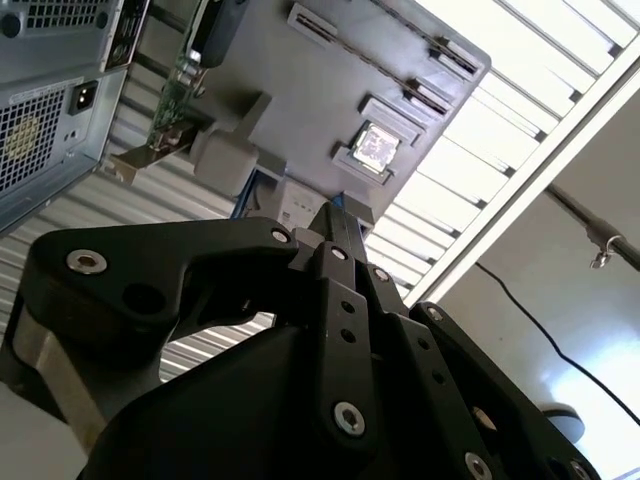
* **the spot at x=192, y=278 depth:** 0.087 m
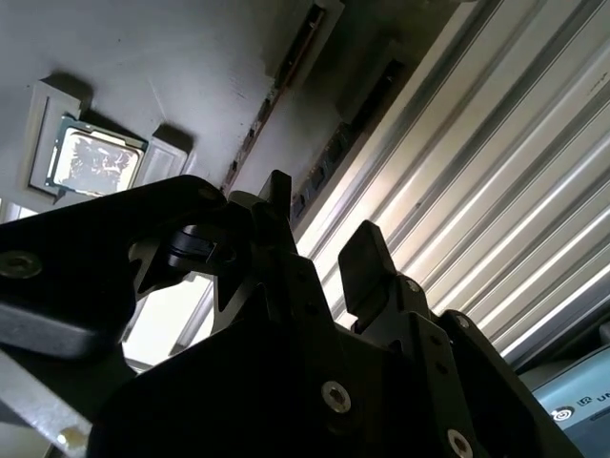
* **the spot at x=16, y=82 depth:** 0.160 m
